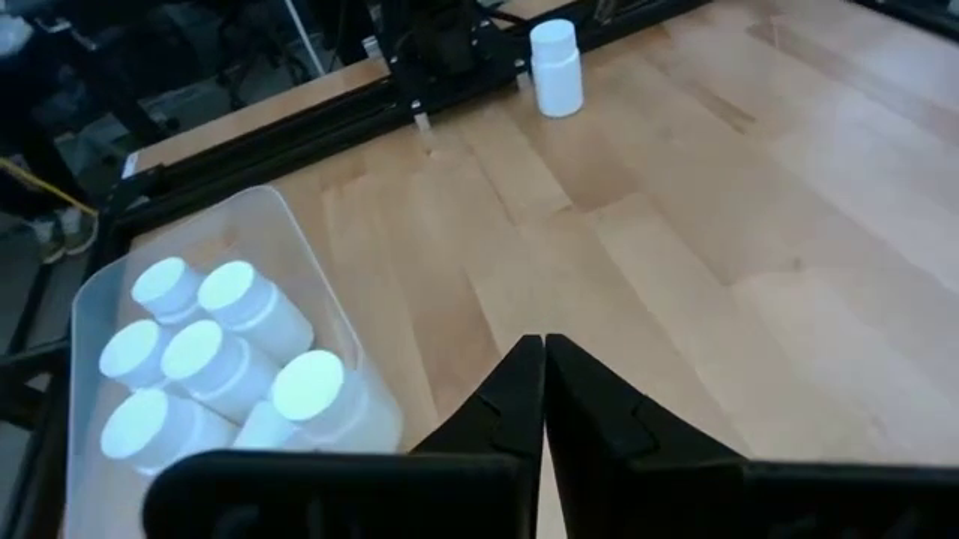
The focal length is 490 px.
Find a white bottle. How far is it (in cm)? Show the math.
Pixel: (244, 300)
Endpoints: (240, 334), (278, 286)
Size in pixels = √((278 - 240)² + (334 - 286)²) = 61 px
True size ≈ 3.7 cm
Distance = focal length · true size / size in pixels = 490 · 3.7 / 61 = 29.7 cm
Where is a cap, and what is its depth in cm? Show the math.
Pixel: (131, 354)
Endpoints: (124, 381), (154, 323)
Size in pixels = √((154 - 124)² + (381 - 323)²) = 65 px
True size ≈ 3.5 cm
Distance = focal length · true size / size in pixels = 490 · 3.5 / 65 = 26.4 cm
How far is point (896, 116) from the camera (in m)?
0.34
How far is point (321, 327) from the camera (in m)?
0.34
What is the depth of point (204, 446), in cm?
25.2
